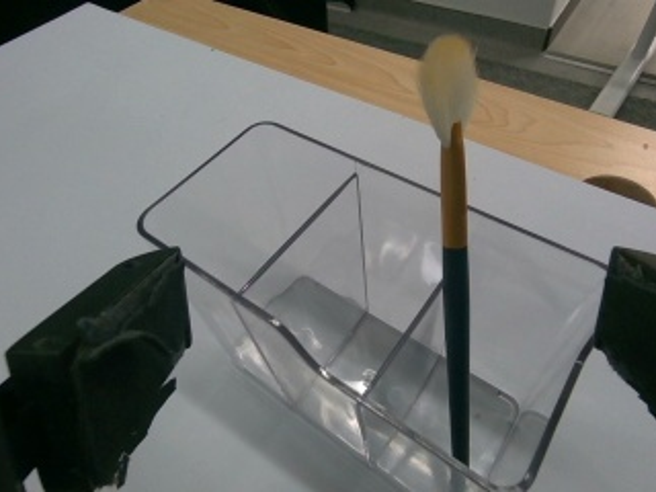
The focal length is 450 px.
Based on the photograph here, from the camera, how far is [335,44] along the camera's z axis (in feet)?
1.399

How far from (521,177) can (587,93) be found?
4.457ft

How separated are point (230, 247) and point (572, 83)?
1556 millimetres

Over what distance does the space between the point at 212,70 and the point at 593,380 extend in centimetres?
35.4

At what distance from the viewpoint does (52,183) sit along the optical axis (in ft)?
1.028

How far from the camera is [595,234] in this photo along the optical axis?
0.777ft

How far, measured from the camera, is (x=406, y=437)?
10.7 cm

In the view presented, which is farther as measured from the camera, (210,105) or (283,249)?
(210,105)

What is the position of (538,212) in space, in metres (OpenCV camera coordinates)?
(0.122, -0.020, 0.251)

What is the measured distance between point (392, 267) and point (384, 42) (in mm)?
1638

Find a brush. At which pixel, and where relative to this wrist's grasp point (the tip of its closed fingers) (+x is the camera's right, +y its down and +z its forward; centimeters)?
(456, 308), offset (2.4, 1.2, 2.0)

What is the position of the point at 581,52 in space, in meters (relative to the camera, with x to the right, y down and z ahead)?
(0.869, -0.666, 1.476)

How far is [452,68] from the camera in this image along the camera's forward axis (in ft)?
0.355

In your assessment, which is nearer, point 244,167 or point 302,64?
point 244,167

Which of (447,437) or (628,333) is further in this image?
(447,437)

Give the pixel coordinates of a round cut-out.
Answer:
(622, 187)

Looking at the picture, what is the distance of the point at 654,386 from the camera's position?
0.075m

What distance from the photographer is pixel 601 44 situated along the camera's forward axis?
149.8 cm

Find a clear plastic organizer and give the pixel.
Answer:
(275,214)

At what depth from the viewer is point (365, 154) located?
0.982 feet
